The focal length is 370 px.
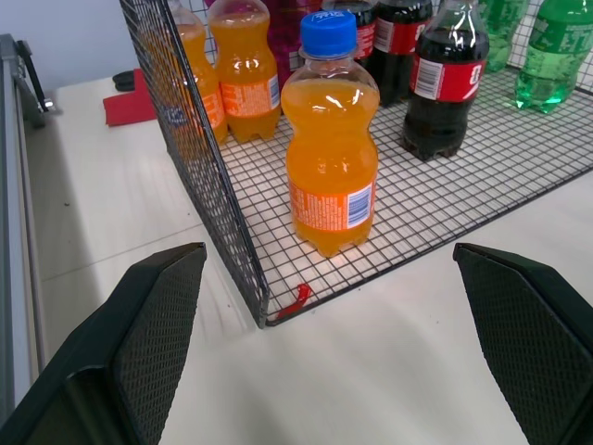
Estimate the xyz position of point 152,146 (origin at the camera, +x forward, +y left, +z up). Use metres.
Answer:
(0.416, 0.164, 0.088)

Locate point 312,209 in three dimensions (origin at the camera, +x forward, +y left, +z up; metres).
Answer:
(0.261, -0.012, 0.010)

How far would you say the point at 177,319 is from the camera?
0.081 meters

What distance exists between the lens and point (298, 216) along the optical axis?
276mm

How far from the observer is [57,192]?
0.365m

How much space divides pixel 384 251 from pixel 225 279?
0.127 metres

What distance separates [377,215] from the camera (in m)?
0.324

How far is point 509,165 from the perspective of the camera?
1.203 feet

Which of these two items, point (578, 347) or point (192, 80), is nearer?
point (578, 347)

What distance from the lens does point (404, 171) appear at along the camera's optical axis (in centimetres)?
36.9

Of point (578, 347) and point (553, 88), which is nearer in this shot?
point (578, 347)

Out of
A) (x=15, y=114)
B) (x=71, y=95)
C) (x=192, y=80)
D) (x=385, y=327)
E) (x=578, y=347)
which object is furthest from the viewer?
(x=71, y=95)

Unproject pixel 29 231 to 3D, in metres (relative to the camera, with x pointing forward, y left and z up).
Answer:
(0.226, 0.167, -0.005)

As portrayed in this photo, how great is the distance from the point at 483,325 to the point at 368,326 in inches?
6.32

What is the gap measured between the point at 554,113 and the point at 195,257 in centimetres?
49.5

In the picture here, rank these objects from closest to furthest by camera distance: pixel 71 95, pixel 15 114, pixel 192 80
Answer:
1. pixel 192 80
2. pixel 15 114
3. pixel 71 95

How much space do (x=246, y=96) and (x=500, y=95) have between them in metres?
0.331

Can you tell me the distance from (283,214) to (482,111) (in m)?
0.296

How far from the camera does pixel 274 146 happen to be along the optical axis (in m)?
0.407

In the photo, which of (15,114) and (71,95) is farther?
(71,95)

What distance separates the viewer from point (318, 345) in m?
0.235

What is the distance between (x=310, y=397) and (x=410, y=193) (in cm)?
21.1

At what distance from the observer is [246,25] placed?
0.340 m
